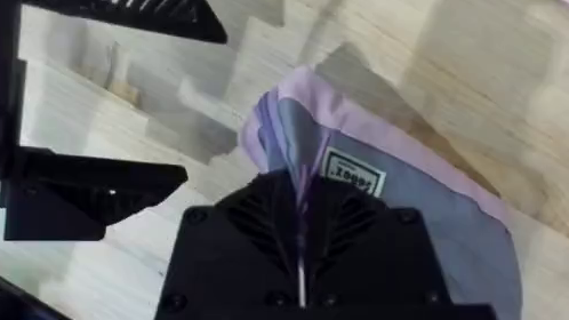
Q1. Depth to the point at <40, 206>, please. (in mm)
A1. About 237 mm from the camera.

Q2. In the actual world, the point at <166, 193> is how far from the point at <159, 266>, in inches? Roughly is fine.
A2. ~7 in

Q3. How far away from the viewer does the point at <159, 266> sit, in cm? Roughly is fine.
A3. Somewhere near 44 cm.

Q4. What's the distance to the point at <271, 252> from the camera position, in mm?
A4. The camera is 156 mm from the point at <271, 252>.

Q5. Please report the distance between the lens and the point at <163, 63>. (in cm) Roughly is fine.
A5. Around 36 cm.

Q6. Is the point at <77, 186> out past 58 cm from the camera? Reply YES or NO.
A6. NO

